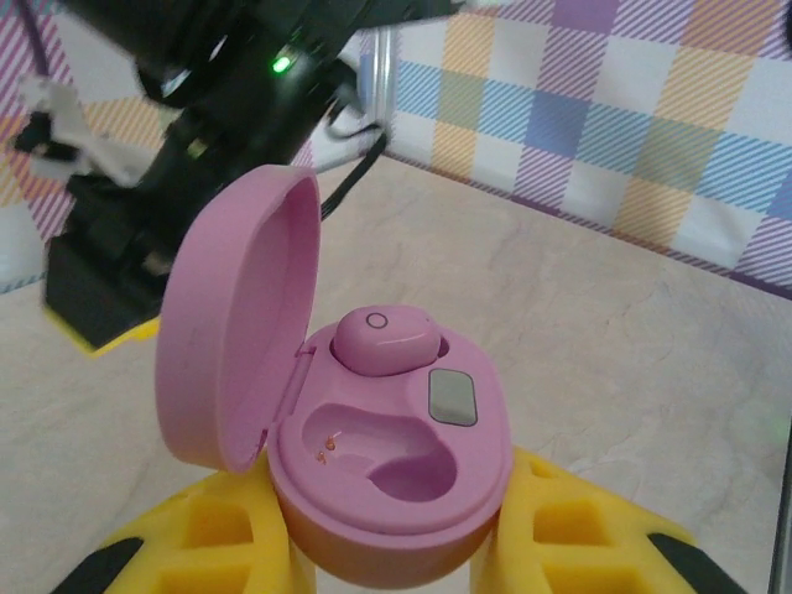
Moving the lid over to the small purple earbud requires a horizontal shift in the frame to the right.
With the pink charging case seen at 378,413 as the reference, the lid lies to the left in the picture.
